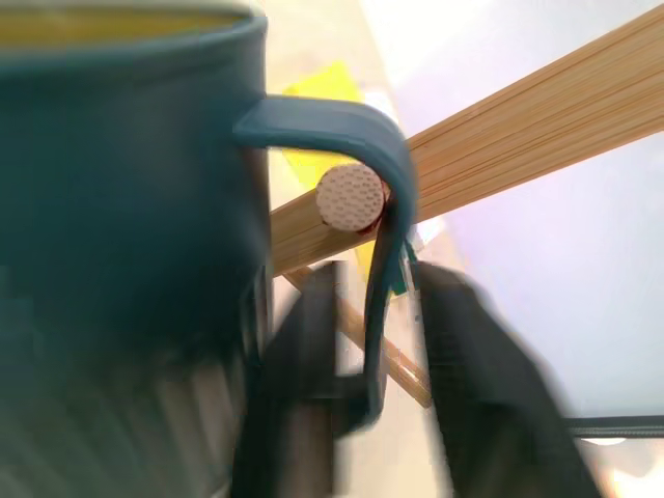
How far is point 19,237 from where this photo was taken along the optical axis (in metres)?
0.066

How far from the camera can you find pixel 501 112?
10.9cm

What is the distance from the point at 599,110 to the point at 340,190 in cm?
7.1

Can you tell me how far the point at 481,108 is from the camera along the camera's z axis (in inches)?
4.33

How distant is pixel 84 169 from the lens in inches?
2.78

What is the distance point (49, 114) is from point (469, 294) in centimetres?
8.1

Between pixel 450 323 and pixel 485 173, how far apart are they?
0.059 meters

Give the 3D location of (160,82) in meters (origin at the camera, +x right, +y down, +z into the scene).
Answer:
(-0.028, -0.028, 0.069)

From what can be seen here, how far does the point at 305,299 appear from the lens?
8.2cm

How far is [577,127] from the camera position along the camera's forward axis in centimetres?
10.4

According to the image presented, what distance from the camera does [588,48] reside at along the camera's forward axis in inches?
3.89

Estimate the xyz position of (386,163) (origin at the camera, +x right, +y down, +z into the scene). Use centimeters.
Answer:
(1.0, -1.4, 6.9)

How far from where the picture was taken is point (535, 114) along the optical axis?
0.349ft

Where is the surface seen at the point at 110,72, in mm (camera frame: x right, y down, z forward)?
(-35, -29, 66)

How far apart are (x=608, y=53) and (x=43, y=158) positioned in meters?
0.123

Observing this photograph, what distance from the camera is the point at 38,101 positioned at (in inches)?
2.52
